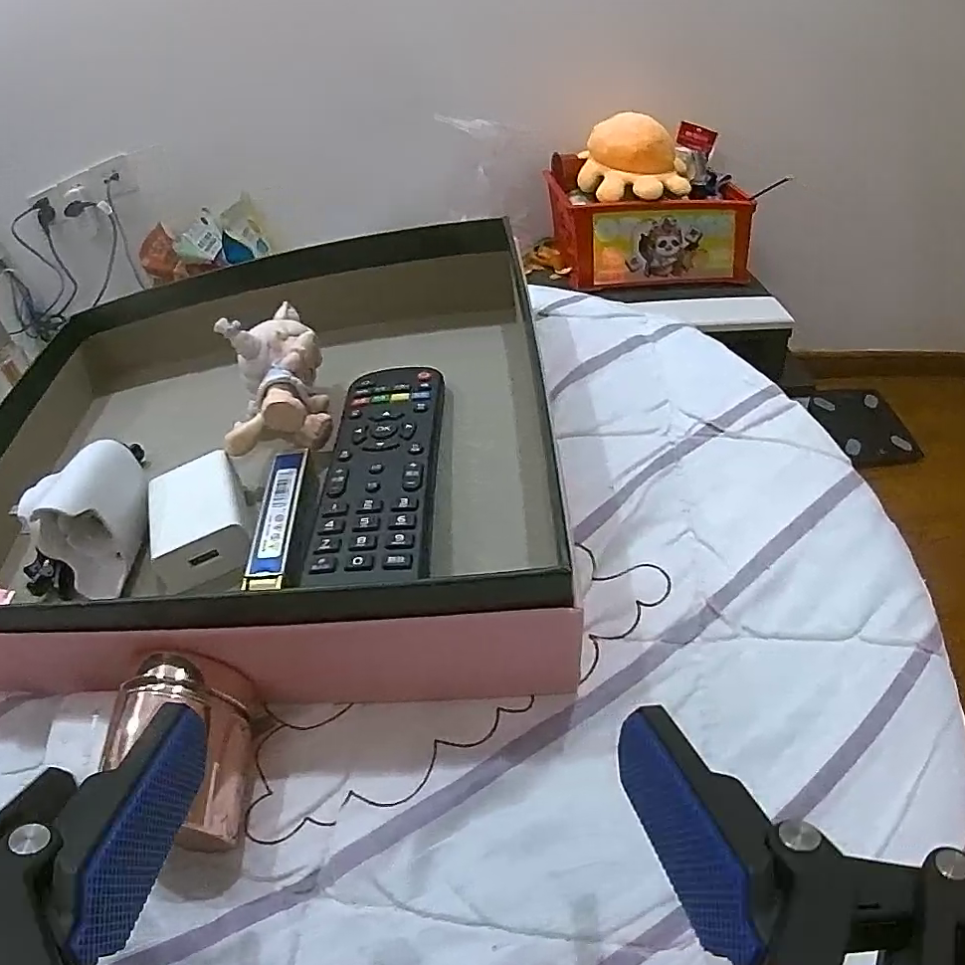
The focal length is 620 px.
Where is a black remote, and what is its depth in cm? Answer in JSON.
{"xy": [379, 483], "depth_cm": 22.8}
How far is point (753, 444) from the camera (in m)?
0.23
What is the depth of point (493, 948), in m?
0.14
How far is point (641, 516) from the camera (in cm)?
21.8
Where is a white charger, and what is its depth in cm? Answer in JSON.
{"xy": [197, 501], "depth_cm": 23.5}
